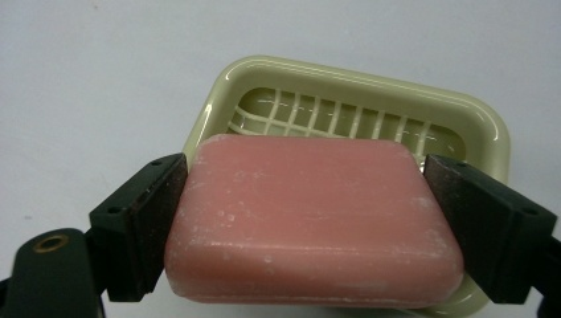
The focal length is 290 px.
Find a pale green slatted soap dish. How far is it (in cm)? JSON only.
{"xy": [277, 96], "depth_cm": 14.2}
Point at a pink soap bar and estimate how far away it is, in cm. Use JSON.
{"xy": [310, 225], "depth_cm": 7.0}
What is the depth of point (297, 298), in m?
0.07
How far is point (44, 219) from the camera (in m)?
0.15
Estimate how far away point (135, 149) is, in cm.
16.3
